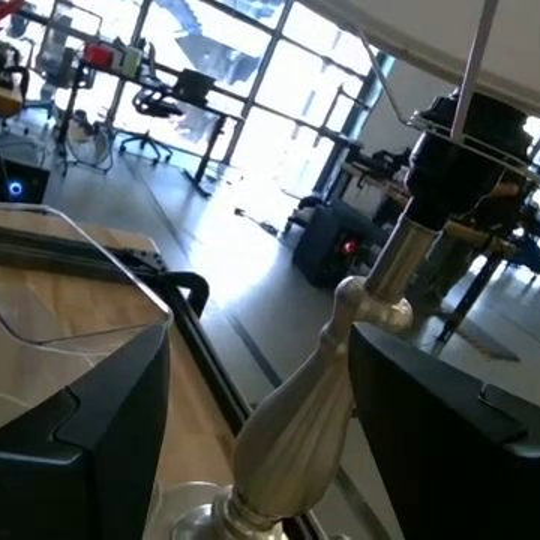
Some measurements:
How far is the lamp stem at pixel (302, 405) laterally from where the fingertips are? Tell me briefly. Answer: It comes to 3.0 centimetres to the right.
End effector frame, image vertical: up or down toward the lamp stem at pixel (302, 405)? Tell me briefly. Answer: Move the hand down.
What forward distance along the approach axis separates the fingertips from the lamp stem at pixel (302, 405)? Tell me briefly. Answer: Close to 12.4 centimetres.
